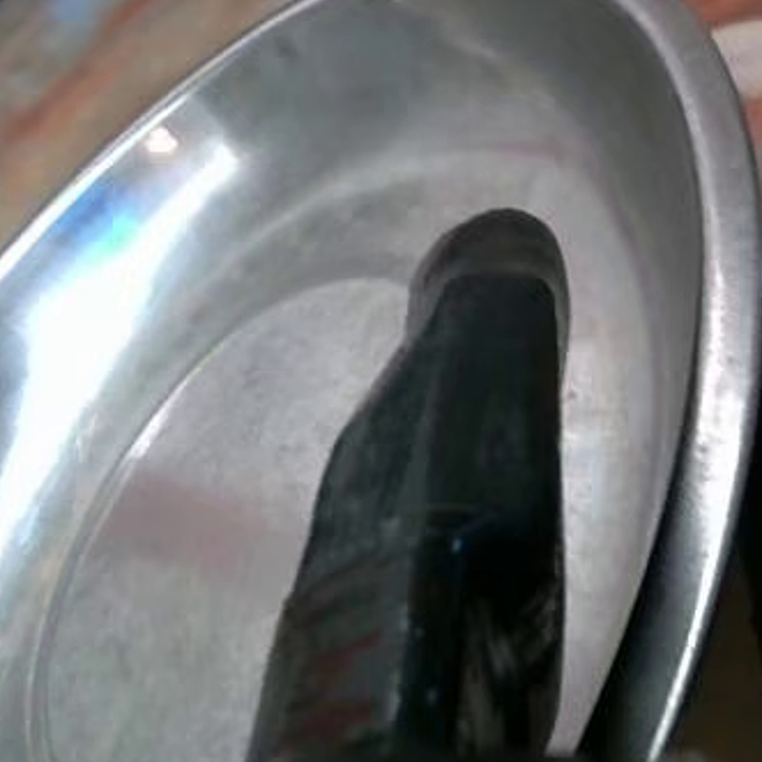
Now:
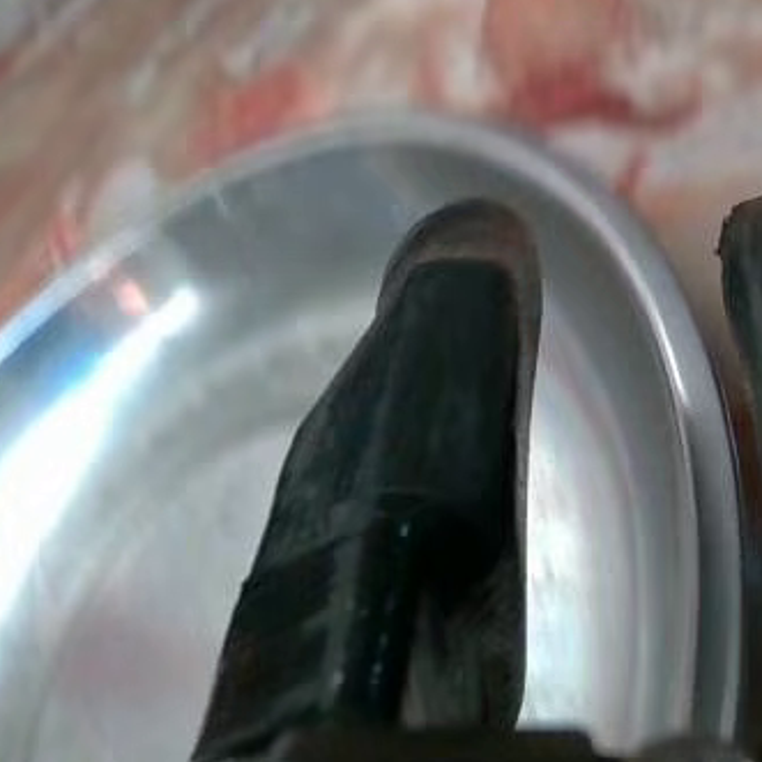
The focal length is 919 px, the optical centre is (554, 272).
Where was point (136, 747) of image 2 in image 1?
hidden
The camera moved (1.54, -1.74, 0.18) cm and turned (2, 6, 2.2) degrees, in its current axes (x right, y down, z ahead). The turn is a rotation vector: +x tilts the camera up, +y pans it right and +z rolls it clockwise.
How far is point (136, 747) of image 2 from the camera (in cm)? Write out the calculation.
Same point in image 1: hidden, so can't triangulate
Estimated depth ≈ 16.0 cm
